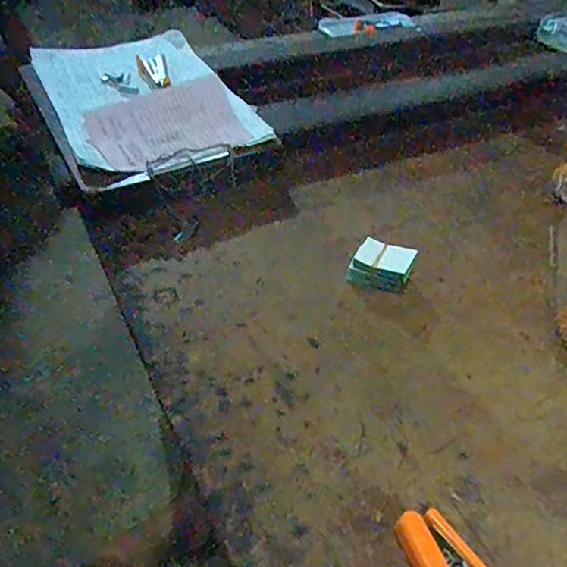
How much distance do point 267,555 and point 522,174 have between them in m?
0.583

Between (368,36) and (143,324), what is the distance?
0.761 metres

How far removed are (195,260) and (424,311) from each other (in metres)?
0.237

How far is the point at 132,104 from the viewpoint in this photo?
643 mm

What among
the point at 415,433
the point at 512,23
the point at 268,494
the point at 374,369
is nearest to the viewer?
the point at 268,494

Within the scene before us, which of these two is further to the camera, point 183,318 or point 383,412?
point 183,318

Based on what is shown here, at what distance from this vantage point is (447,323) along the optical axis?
49.4 cm

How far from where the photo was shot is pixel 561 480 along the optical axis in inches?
15.17

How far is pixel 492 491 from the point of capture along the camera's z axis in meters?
0.374

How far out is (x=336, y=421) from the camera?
1.331ft

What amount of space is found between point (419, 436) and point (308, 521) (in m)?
0.110

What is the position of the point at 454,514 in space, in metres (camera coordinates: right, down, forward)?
(0.119, 0.161, 0.361)

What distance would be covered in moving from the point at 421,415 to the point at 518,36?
3.018 ft

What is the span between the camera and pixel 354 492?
36.8 centimetres

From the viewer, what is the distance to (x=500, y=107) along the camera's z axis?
0.837m

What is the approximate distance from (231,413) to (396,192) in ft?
1.197

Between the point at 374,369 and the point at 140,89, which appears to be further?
the point at 140,89

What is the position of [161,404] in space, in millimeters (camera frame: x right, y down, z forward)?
(-96, 95, 407)

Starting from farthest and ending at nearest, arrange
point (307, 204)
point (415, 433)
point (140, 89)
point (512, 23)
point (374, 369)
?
point (512, 23) → point (140, 89) → point (307, 204) → point (374, 369) → point (415, 433)

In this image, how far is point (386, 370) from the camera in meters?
0.444

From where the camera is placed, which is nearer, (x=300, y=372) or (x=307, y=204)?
(x=300, y=372)

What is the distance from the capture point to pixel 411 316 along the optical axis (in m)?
0.495

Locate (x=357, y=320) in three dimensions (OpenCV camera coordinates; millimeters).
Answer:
(69, 34, 484)
